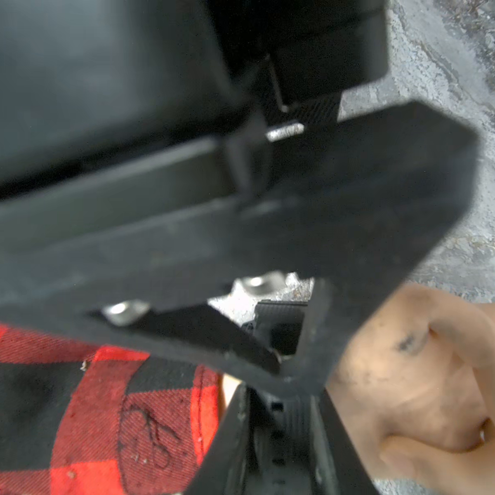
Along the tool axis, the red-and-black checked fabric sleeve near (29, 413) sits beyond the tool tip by 2.3 cm.
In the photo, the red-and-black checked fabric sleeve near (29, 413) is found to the left of the gripper.
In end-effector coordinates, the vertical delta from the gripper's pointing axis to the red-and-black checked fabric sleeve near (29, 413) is 4.3 cm down.
